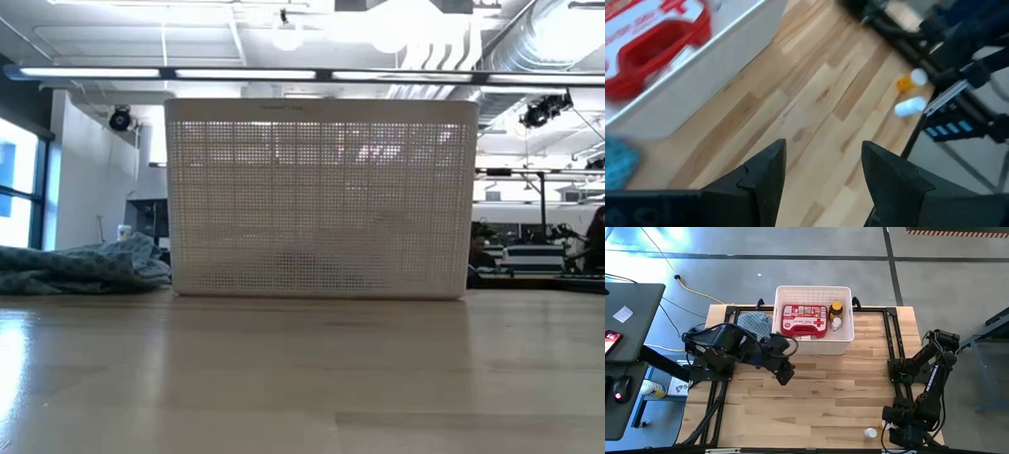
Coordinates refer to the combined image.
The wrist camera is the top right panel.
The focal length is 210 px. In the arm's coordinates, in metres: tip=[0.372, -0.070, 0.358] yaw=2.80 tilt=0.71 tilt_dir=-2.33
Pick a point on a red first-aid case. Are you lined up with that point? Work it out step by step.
Red first-aid case: pixel (652, 44)
Where the gripper would land, going straight down: (758, 169)
Error right in the image: about -0.208 m
Error up in the image: about 0.215 m
Image right, in the arm's axes = (cos(yaw), sin(yaw)) = (cos(2.80), sin(2.80)) = (-0.942, 0.335)
Image up, in the arm's axes = (-sin(yaw), cos(yaw)) = (-0.335, -0.942)
Move = error right * image right + error up * image up = -0.208 * (-0.942, 0.335) + 0.215 * (-0.335, -0.942) = (0.124, -0.272) m
New position = tip + move = (0.372, -0.070) + (0.124, -0.272) = (0.496, -0.342) m
Distance to move = sqrt(0.124^2 + (-0.272)^2) = 0.299 m
Lined up (within 0.02 m)? 0.299 >= 0.02, so no
